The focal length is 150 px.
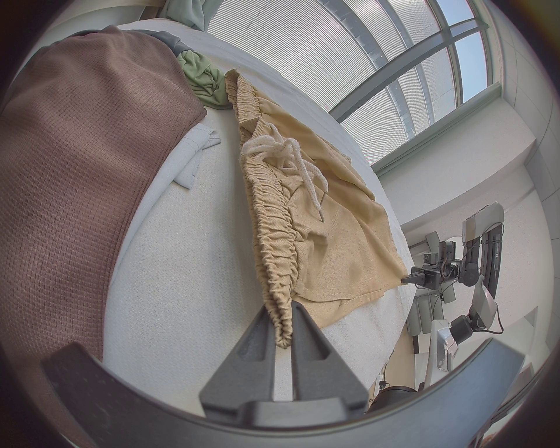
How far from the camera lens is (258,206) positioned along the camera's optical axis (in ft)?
0.316

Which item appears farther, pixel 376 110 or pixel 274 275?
pixel 376 110

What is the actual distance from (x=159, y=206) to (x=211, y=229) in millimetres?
43

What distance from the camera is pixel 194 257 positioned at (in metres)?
0.095

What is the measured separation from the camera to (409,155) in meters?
1.455

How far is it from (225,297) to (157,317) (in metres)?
0.046

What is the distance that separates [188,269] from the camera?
89 mm

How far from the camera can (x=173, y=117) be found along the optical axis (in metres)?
0.097

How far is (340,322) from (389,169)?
222.5 cm

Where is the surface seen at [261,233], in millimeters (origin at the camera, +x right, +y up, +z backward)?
(-11, -5, -89)

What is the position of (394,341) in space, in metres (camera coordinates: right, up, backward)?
(0.269, -0.276, -0.243)

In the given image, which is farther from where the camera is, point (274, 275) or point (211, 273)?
point (211, 273)

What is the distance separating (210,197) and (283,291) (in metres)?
0.098

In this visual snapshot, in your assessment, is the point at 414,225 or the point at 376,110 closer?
the point at 376,110

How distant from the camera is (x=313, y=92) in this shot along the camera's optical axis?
102.0 cm

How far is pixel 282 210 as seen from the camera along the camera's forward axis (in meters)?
0.108

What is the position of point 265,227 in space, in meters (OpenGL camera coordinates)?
(-0.009, -0.002, -0.091)

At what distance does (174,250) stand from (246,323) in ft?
0.236

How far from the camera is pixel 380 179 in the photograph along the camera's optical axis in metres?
1.806

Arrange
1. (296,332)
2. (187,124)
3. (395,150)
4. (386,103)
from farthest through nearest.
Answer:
(395,150) > (386,103) > (187,124) > (296,332)

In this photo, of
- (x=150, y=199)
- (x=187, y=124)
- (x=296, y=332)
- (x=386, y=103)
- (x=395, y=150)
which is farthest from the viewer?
(x=395, y=150)

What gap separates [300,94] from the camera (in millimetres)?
671

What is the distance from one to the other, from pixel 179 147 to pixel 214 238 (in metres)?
0.083
